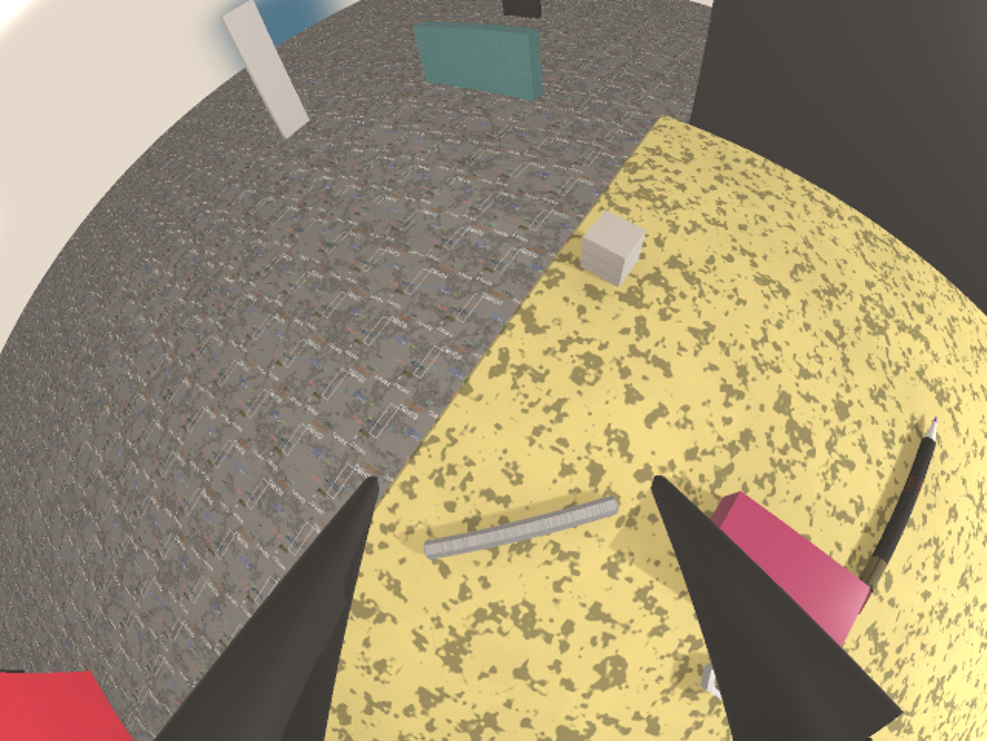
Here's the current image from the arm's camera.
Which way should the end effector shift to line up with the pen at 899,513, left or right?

right

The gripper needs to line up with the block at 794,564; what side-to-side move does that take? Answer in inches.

right by 4.5 in

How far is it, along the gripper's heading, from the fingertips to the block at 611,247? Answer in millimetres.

99 mm

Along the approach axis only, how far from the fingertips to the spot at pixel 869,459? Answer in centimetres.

2.1 cm

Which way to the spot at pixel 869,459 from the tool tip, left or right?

right

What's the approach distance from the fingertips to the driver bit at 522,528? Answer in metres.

0.024 m

